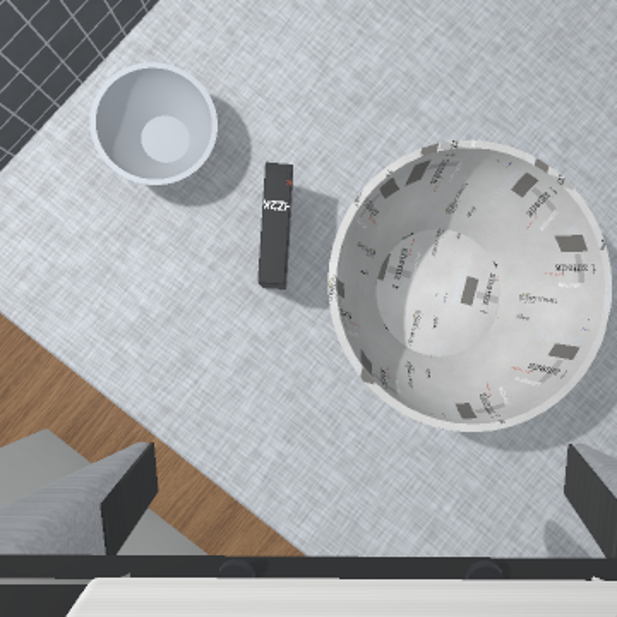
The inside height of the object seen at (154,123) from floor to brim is 3.1 centimetres.
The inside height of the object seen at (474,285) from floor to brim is 8.1 centimetres.
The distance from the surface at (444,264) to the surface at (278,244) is 13.4 centimetres.
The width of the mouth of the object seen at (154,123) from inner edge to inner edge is 7.6 centimetres.
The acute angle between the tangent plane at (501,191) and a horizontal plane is 67°.
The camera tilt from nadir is 2°.
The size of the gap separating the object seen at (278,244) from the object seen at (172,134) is 3.9 centimetres.
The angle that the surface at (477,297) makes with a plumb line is 90°.
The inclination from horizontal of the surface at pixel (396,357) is 57°.
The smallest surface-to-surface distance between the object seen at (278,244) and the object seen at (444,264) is 3.2 centimetres.
